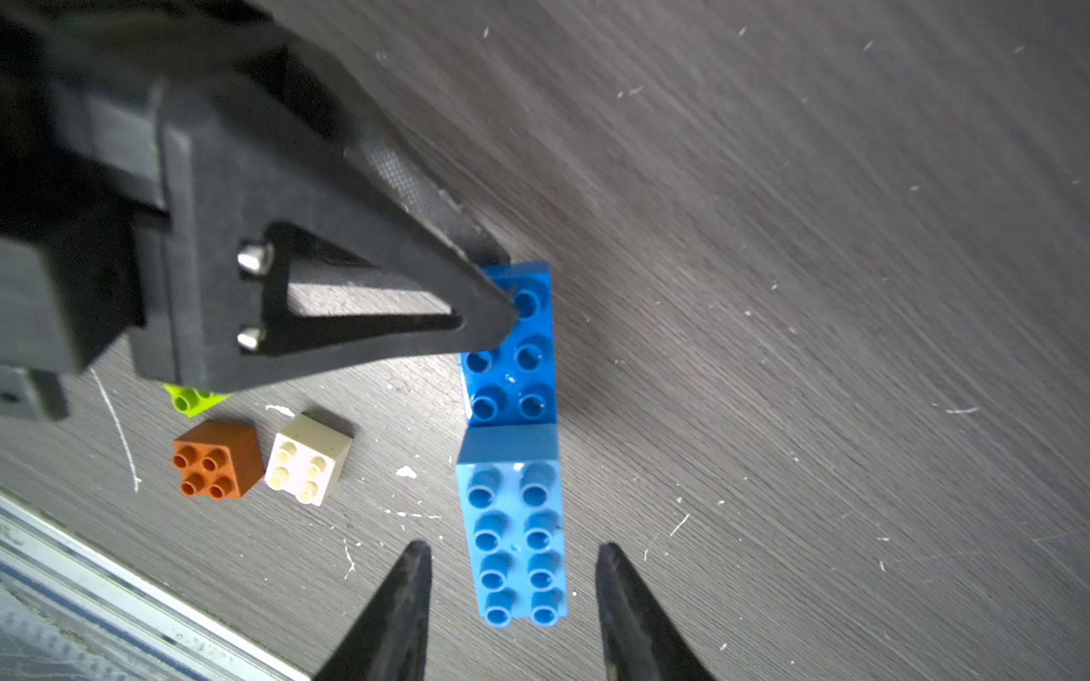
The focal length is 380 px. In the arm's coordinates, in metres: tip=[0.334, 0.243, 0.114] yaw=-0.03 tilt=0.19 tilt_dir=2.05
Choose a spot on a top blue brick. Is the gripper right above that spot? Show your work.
Top blue brick: pixel (508, 377)
Going straight down, the gripper lands at: (556, 501)
Gap right in the image ~ -0.016 m
Gap up in the image ~ 0.031 m
Image right, in the arm's axes = (cos(yaw), sin(yaw)) = (cos(-0.03), sin(-0.03)) = (1.000, -0.030)
Image up, in the arm's axes = (-sin(yaw), cos(yaw)) = (0.030, 1.000)
Move = gap right * image right + gap up * image up = -0.016 * (1.000, -0.030) + 0.031 * (0.030, 1.000) = (-0.015, 0.031) m
Target = tip + move = (0.334, 0.243) + (-0.015, 0.031) = (0.319, 0.274) m
Length of the move = sqrt((-0.015)**2 + 0.031**2) = 0.034 m
Lined up (within 0.02 m)? 0.034 >= 0.02, so no
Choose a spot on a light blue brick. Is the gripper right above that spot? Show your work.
Light blue brick: pixel (508, 459)
Going straight down, the gripper lands at: (556, 501)
Gap right in the image ~ -0.014 m
Gap up in the image ~ 0.013 m
Image right, in the arm's axes = (cos(yaw), sin(yaw)) = (cos(-0.03), sin(-0.03)) = (1.000, -0.030)
Image up, in the arm's axes = (-sin(yaw), cos(yaw)) = (0.030, 1.000)
Move = gap right * image right + gap up * image up = -0.014 * (1.000, -0.030) + 0.013 * (0.030, 1.000) = (-0.014, 0.013) m
Target = tip + move = (0.334, 0.243) + (-0.014, 0.013) = (0.320, 0.256) m
Length of the move = sqrt((-0.014)**2 + 0.013**2) = 0.019 m
Lined up (within 0.02 m)? 0.019 < 0.02, so yes
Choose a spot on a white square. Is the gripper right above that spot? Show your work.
White square: pixel (308, 445)
Going straight down, the gripper lands at: (556, 501)
Gap right in the image ~ -0.126 m
Gap up in the image ~ -0.027 m (as if seen from straight overhead; perspective puts the point's pixel above the landing spot)
Image right, in the arm's axes = (cos(yaw), sin(yaw)) = (cos(-0.03), sin(-0.03)) = (1.000, -0.030)
Image up, in the arm's axes = (-sin(yaw), cos(yaw)) = (0.030, 1.000)
Move = gap right * image right + gap up * image up = -0.126 * (1.000, -0.030) + (-0.027) * (0.030, 1.000) = (-0.127, -0.023) m
Target = tip + move = (0.334, 0.243) + (-0.127, -0.023) = (0.207, 0.220) m
Length of the move = sqrt((-0.127)**2 + (-0.023)**2) = 0.129 m
Lined up (within 0.02 m)? 0.129 >= 0.02, so no
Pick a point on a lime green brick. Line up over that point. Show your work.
Lime green brick: pixel (191, 403)
Going straight down, the gripper lands at: (556, 501)
Gap right in the image ~ -0.177 m
Gap up in the image ~ -0.004 m
Image right, in the arm's axes = (cos(yaw), sin(yaw)) = (cos(-0.03), sin(-0.03)) = (1.000, -0.030)
Image up, in the arm's axes = (-sin(yaw), cos(yaw)) = (0.030, 1.000)
Move = gap right * image right + gap up * image up = -0.177 * (1.000, -0.030) + (-0.004) * (0.030, 1.000) = (-0.177, 0.001) m
Target = tip + move = (0.334, 0.243) + (-0.177, 0.001) = (0.157, 0.244) m
Length of the move = sqrt((-0.177)**2 + 0.001**2) = 0.177 m
Already lined up (within 0.02 m)? 0.177 >= 0.02, so no
